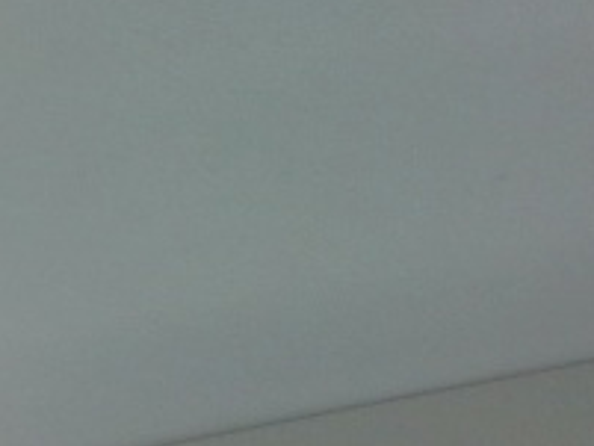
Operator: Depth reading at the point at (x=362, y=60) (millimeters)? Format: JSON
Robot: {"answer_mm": 509}
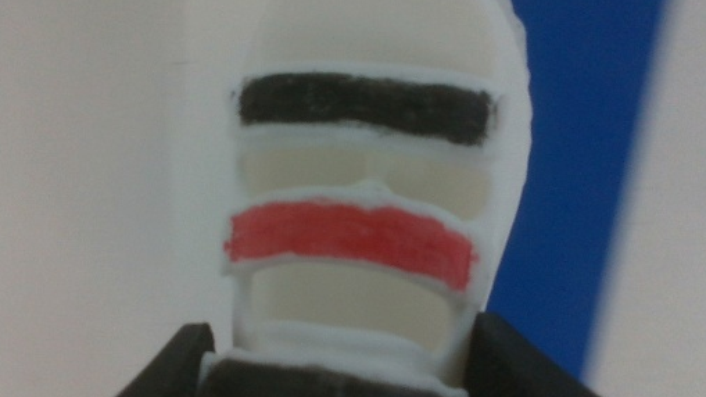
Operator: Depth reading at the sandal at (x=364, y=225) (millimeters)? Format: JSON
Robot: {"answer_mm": 99}
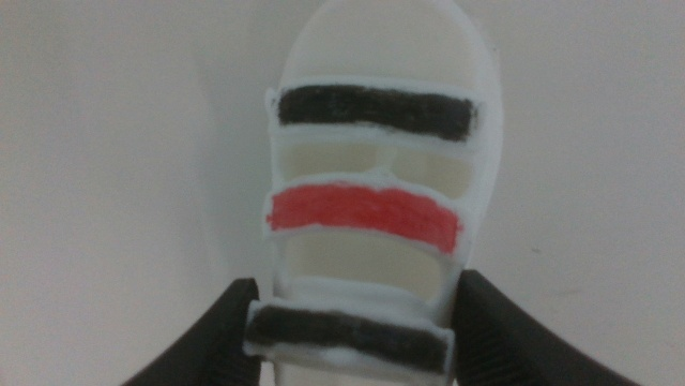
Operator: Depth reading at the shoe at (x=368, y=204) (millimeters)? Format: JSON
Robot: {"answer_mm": 100}
